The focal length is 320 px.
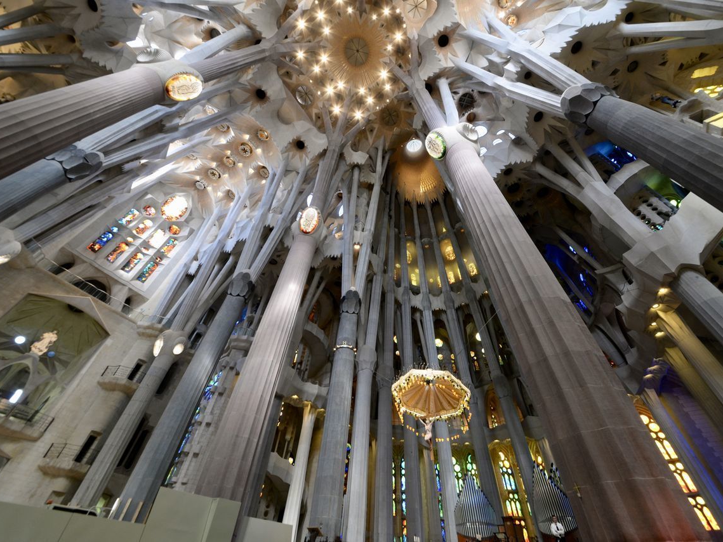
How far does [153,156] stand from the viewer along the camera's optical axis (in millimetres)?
11605

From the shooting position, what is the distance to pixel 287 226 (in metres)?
12.3

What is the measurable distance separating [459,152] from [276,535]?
7.99 metres

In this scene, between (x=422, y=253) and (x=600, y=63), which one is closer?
(x=600, y=63)

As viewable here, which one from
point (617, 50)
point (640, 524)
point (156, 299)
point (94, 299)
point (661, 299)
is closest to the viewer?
point (640, 524)

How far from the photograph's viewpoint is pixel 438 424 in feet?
38.2

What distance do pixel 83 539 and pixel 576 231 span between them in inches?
638

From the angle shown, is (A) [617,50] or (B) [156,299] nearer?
(A) [617,50]

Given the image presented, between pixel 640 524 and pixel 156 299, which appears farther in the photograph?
pixel 156 299

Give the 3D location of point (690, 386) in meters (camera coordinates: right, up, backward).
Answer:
(9.48, -3.32, -8.91)

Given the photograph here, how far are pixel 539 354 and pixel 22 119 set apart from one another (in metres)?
7.85

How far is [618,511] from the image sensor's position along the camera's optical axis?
284 centimetres

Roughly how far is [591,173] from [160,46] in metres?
16.0

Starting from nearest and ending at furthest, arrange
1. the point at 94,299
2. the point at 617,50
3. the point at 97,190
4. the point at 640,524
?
the point at 640,524
the point at 617,50
the point at 97,190
the point at 94,299

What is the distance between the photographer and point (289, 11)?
11664 millimetres

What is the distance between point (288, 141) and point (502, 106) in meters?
8.28

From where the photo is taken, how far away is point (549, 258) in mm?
15681

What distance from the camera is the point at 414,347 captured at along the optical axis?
55.7 ft

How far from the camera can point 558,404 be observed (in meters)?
3.65

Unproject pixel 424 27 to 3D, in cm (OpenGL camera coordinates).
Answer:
(220, 844, -1099)

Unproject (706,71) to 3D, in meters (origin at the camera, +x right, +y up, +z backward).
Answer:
(11.70, 6.75, -10.46)

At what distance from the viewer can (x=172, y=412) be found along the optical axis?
32.5ft

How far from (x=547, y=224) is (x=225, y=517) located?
15409 millimetres
